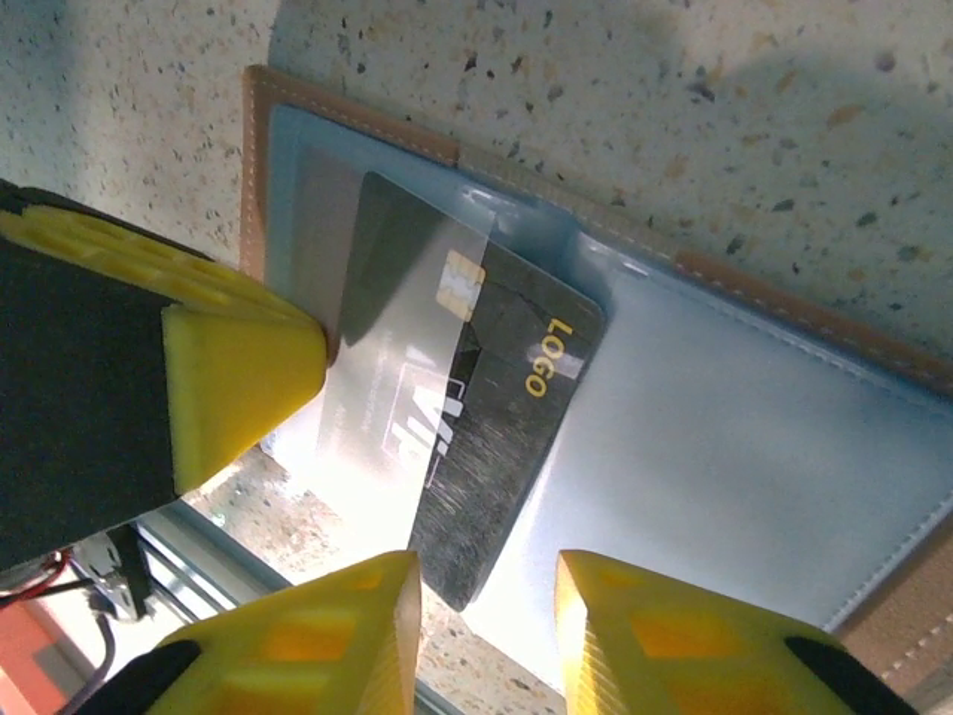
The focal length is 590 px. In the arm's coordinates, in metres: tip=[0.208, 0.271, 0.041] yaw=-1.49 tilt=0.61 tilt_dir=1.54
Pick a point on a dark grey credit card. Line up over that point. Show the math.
Dark grey credit card: at (492, 402)
Spot straight below the gripper: (552, 512)
Error right in the picture: about -0.013 m
Error up in the picture: about 0.020 m
Picture right, in the arm's axes = (cos(yaw), sin(yaw)) = (cos(-1.49), sin(-1.49)) = (0.081, -0.997)
Picture up, in the arm's axes = (-sin(yaw), cos(yaw)) = (0.997, 0.081)
Move = error right * picture right + error up * picture up = -0.013 * (0.081, -0.997) + 0.020 * (0.997, 0.081) = (0.019, 0.015) m
Goal = tip + move = (0.208, 0.271) + (0.019, 0.015) = (0.227, 0.286) m
Length of the move = sqrt(0.019^2 + 0.015^2) = 0.024 m
Lined up before moving (within 0.02 m)? 0.024 >= 0.02, so no
